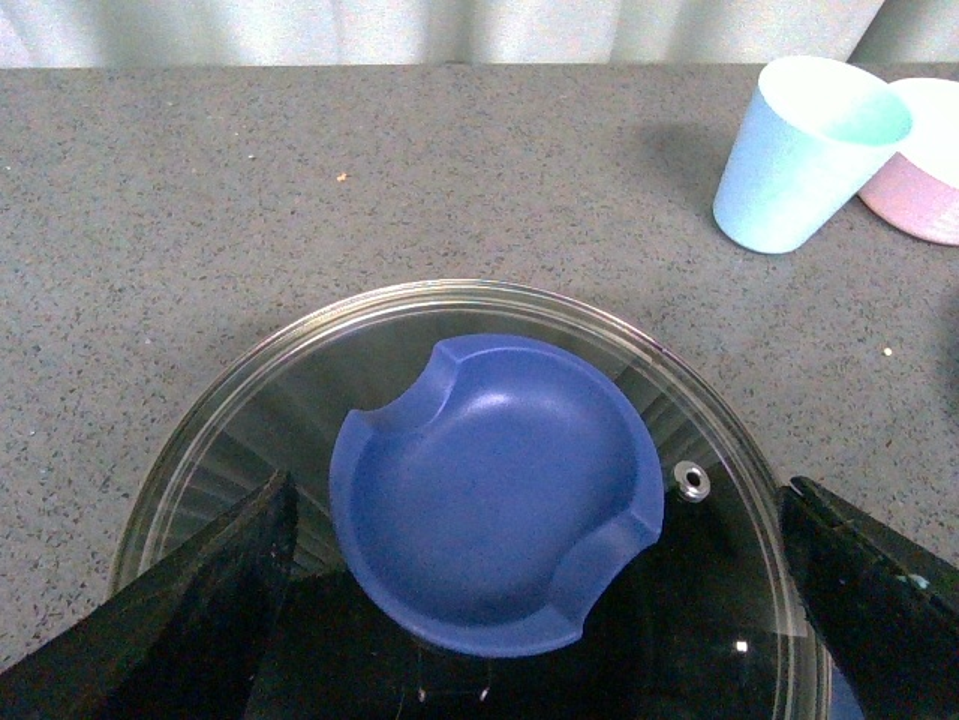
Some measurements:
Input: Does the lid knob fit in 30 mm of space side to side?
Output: no
